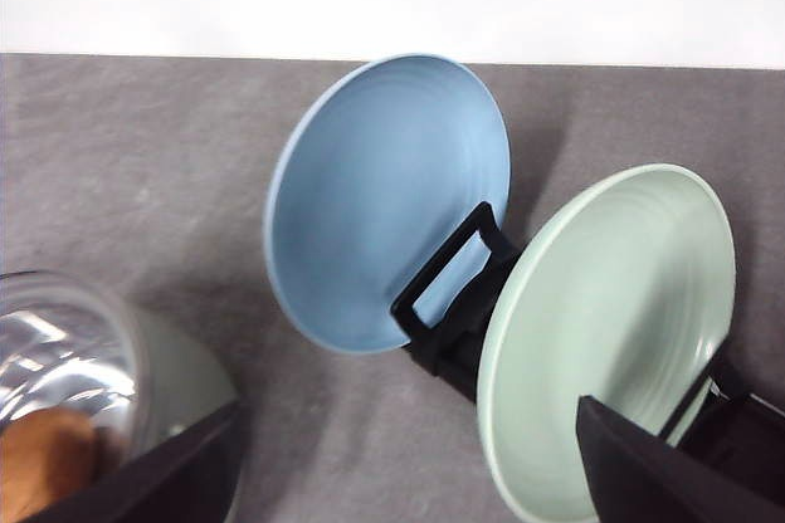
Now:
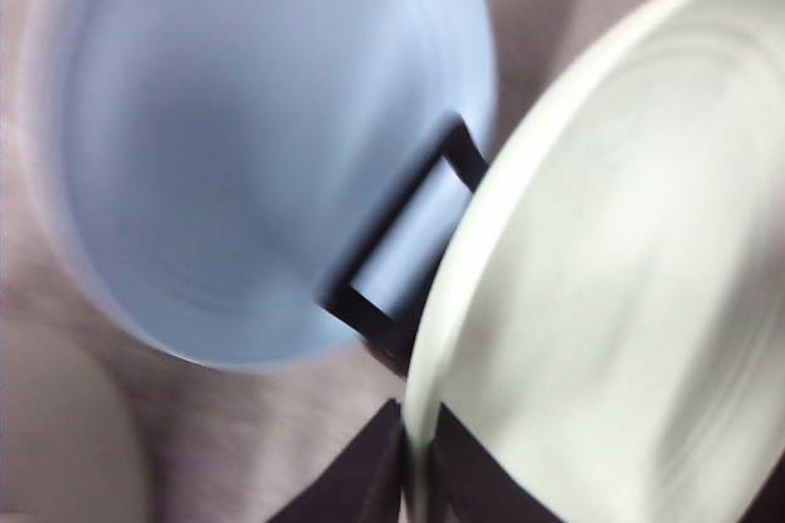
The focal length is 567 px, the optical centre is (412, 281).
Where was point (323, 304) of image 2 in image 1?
[395, 317]
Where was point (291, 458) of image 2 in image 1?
[353, 433]
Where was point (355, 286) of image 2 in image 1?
[414, 307]
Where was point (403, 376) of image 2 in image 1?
[438, 377]
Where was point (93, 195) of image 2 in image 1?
[285, 233]
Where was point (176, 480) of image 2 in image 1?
[266, 447]
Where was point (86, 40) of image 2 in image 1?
[302, 151]
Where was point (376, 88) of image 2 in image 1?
[436, 185]
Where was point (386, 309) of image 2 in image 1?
[428, 323]
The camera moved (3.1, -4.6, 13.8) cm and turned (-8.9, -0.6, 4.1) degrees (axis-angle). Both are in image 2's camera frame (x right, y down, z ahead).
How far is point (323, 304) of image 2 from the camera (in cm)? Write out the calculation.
Match in image 1: (395, 317)
Lens distortion: small
Corrected for the turn = (395, 317) rotated by (8.9, 0.6, -4.1) degrees = (400, 230)
Parallax in x = 400 - 323 = 77 px
Pixels from centre = 400 - 412 = -12 px
Depth = (focal length * move right - pixels from centre * move ahead) / parallax = (567 * 3.1 - (-12) * 13.8) / 77 = (1757.7 - (-165.6)) / 77 = 1923.3 / 77 = 25.0 cm
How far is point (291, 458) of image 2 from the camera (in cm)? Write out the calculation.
Match in image 1: (353, 433)
Lens distortion: small
Corrected for the turn = (353, 433) rotated by (8.9, 0.6, -4.1) degrees = (368, 345)
Parallax in y = 345 - 458 = -113 px
Pixels from centre = 345 - 281 = 64 px
Depth = (focal length * move down - pixels from centre * move ahead) / parallax = (567 * (-4.6) - 64 * 13.8) / (-113) = (-2608.2 - 883.2) / (-113) = -3491.4 / (-113) = 30.9 cm
